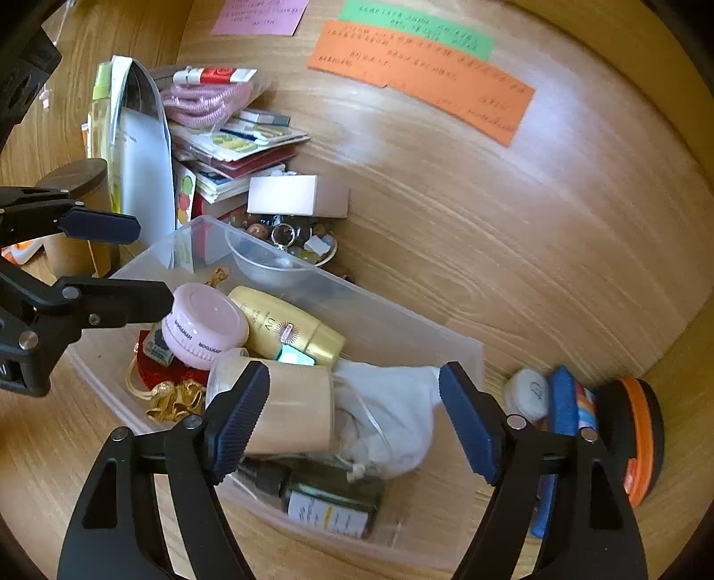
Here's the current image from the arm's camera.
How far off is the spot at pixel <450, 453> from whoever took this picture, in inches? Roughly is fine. Looks like 8in.
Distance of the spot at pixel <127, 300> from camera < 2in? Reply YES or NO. NO
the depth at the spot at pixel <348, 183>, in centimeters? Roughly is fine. Looks like 26cm.
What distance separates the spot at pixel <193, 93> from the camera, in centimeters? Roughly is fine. The spot at pixel <193, 93> sits about 18cm away.
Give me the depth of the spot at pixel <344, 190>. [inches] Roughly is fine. 10in, roughly.
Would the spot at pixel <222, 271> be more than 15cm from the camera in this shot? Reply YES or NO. YES
